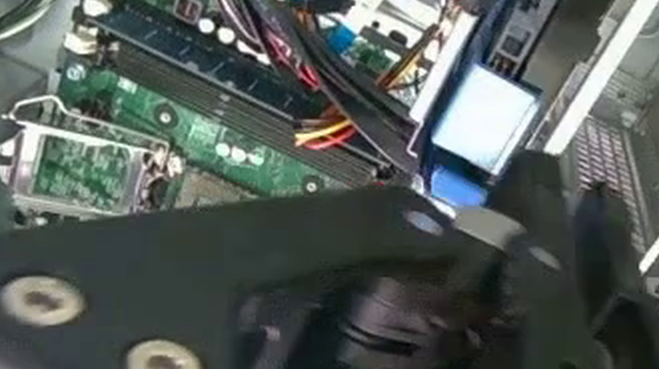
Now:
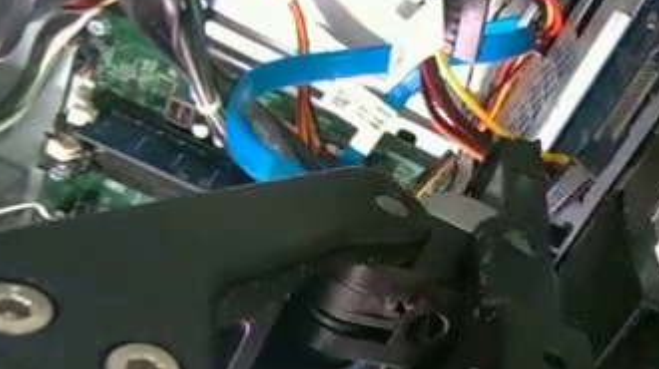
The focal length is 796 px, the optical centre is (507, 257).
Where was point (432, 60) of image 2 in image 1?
out of view
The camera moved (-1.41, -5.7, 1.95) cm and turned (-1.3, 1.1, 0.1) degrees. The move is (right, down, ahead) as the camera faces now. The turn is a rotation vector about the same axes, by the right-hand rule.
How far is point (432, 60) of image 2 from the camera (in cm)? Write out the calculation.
In image 1: out of view, so can't triangulate
Depth ~ 17.5 cm
